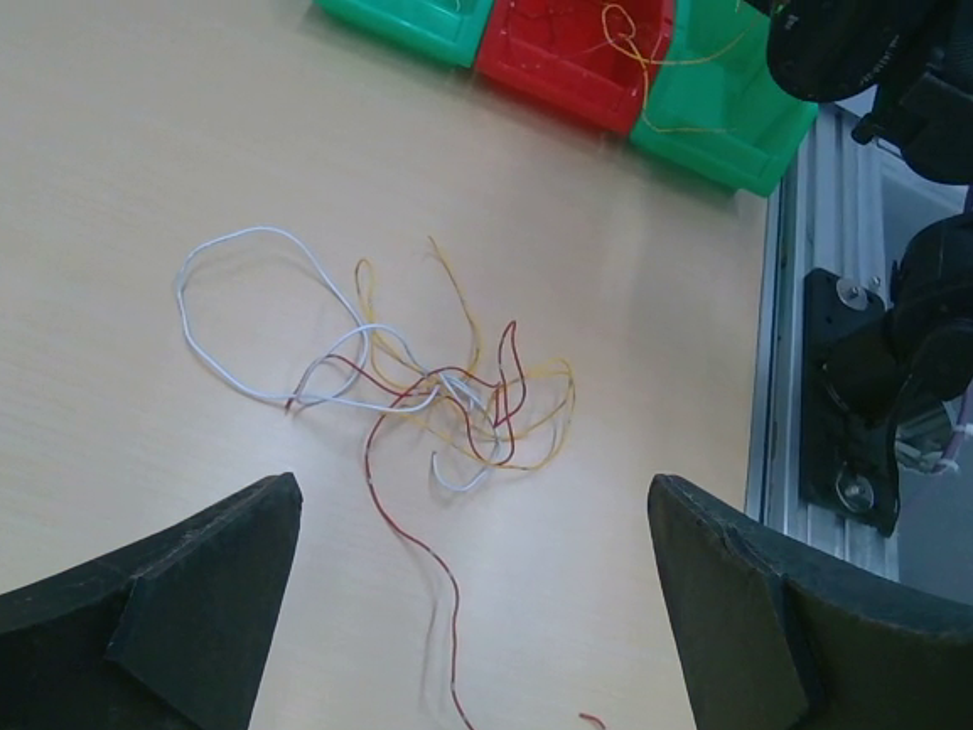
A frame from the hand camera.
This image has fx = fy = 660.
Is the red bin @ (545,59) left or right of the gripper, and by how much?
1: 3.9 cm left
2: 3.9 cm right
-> 2
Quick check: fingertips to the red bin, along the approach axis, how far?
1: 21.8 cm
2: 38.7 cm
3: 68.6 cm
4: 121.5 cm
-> 2
